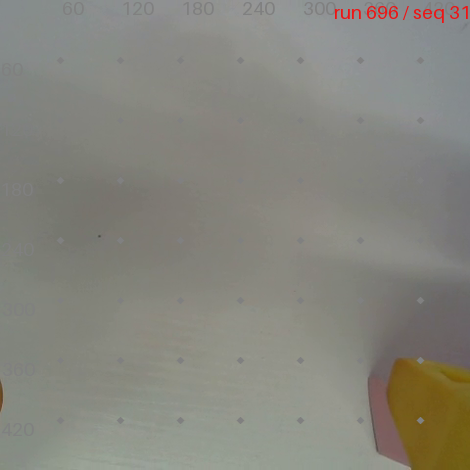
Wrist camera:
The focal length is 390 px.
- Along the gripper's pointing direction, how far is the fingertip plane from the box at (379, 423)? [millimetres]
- Estimated 87 mm.
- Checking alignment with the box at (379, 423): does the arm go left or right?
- right
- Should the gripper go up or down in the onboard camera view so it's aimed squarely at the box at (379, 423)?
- Shift down, then it points at the box at (379, 423).
